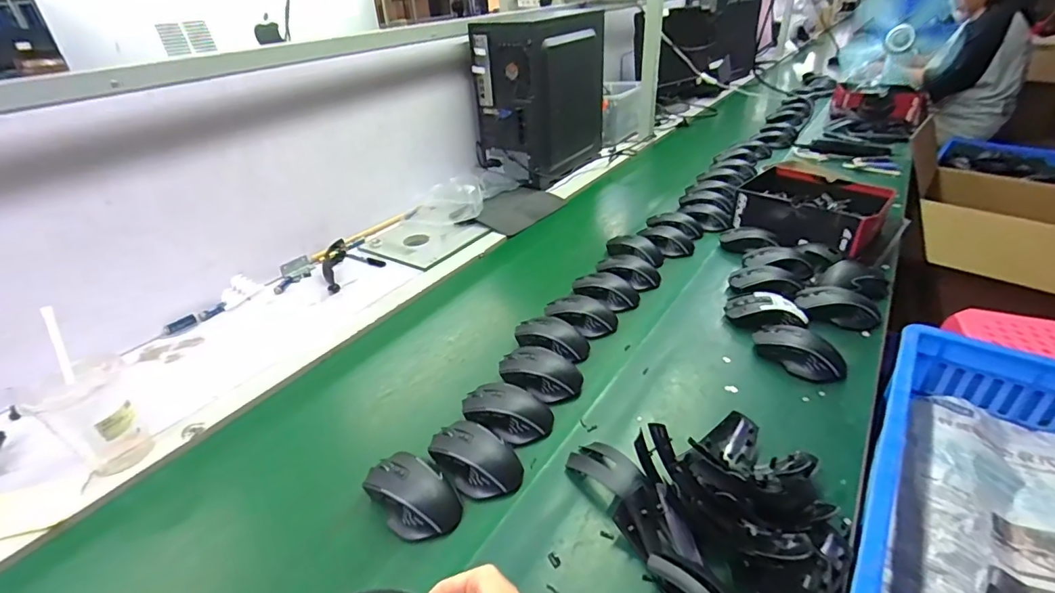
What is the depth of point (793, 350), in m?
0.680
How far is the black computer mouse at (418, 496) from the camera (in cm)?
54.0
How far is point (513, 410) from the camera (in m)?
0.616
